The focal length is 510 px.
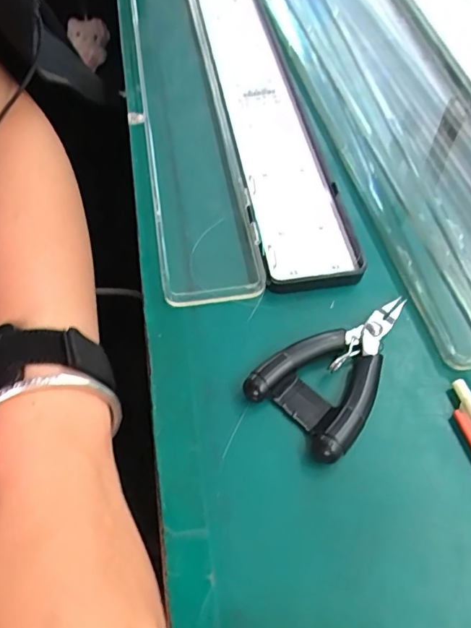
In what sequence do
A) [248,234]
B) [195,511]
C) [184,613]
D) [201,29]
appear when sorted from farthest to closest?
[201,29]
[248,234]
[195,511]
[184,613]

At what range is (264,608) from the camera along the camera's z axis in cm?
20.0

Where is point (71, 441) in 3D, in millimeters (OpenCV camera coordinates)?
(-68, 53, 206)

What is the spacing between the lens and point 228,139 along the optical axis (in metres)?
0.343

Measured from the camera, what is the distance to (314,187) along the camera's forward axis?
32.2cm

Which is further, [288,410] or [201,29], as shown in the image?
[201,29]

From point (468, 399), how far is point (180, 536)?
144 mm

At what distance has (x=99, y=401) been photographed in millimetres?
228

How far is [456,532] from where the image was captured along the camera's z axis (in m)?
0.215

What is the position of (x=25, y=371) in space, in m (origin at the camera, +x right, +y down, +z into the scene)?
(-0.092, 0.025, 0.218)

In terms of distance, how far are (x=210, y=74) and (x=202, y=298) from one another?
0.199m

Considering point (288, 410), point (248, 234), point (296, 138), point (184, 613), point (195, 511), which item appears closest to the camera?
point (184, 613)

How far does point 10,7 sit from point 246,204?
0.516ft

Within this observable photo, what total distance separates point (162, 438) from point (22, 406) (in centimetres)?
6.4

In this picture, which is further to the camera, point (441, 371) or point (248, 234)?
point (248, 234)

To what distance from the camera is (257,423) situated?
24.2 cm

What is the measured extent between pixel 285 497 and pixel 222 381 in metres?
0.061

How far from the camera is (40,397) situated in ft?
0.693

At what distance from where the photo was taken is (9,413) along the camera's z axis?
21.1cm

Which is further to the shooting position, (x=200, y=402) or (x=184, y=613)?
(x=200, y=402)

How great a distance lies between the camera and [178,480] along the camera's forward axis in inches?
8.83

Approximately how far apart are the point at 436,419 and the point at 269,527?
94 mm

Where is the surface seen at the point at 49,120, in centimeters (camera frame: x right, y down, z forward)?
(-12.2, -12.7, 32.6)
